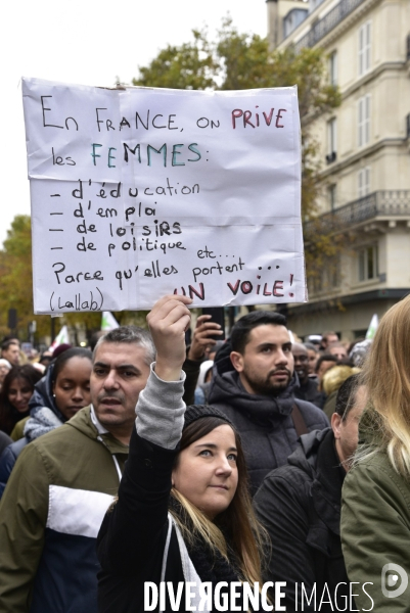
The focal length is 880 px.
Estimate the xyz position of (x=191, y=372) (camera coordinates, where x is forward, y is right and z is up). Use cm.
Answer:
(425, -6, -32)

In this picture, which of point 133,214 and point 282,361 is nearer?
point 133,214

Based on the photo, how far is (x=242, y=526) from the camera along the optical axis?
2.87 metres

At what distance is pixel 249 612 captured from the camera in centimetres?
265

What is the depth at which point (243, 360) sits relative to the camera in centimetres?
496

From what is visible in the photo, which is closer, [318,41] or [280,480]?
[280,480]

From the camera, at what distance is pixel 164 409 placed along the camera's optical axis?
7.77ft

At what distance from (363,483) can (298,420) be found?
8.98 ft

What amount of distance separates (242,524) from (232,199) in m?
1.24

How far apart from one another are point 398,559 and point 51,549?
1.78 meters

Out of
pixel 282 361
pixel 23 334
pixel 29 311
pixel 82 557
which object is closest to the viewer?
pixel 82 557

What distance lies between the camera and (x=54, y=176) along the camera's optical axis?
3.25m

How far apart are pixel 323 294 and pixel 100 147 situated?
3383 centimetres

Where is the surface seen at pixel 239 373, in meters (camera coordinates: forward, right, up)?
(4.98, 0.20, -0.38)

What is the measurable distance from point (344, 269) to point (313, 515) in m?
33.0

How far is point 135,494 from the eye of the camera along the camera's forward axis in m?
2.34

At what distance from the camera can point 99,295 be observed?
320 cm

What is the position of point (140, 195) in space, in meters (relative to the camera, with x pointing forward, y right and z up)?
(3.32, -0.24, 0.42)

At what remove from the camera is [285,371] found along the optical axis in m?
4.83

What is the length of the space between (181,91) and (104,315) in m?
12.4

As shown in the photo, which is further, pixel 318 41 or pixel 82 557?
pixel 318 41

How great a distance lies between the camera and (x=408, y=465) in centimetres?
215

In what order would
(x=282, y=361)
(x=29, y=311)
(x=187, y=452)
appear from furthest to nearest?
(x=29, y=311), (x=282, y=361), (x=187, y=452)
